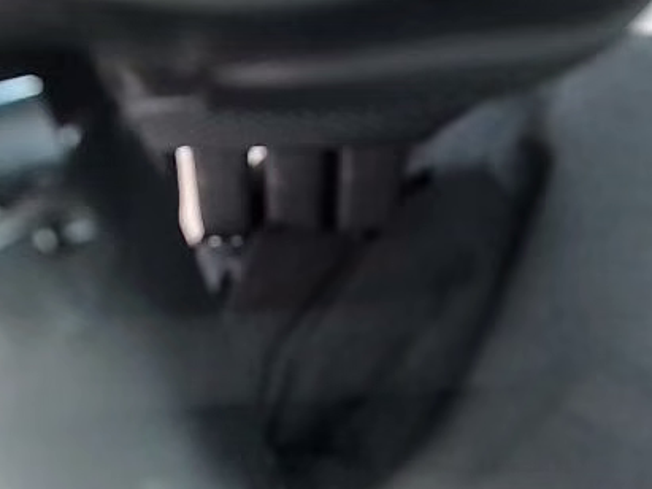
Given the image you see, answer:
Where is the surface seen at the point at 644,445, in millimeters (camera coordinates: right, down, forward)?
(47, 30, 75)

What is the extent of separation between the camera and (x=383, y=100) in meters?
0.07

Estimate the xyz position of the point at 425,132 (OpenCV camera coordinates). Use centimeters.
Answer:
(1.7, -1.9, 8.3)

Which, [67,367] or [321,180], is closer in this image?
[67,367]

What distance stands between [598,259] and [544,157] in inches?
0.95

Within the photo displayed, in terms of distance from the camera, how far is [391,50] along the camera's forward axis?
5.7cm

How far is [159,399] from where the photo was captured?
2.38 inches

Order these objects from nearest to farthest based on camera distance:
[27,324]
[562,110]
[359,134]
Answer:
[27,324]
[359,134]
[562,110]

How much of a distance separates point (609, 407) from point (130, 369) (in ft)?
0.24

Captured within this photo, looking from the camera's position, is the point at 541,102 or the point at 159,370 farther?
the point at 541,102

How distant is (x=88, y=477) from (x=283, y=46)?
0.06 meters

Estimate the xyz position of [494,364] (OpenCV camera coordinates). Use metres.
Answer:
(0.028, 0.020, 0.084)

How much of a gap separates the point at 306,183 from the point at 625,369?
0.06 metres

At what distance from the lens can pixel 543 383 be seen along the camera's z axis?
8.1 cm

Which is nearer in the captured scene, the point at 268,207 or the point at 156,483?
the point at 156,483

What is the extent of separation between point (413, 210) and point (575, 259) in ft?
0.10

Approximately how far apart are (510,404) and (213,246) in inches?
2.73

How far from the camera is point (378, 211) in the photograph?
10.0 centimetres

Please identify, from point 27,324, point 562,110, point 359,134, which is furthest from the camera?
point 562,110

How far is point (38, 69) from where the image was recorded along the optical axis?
5.4 cm

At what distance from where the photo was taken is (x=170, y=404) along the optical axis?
0.201 ft

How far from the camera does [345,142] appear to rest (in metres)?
0.09

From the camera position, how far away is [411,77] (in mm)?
62
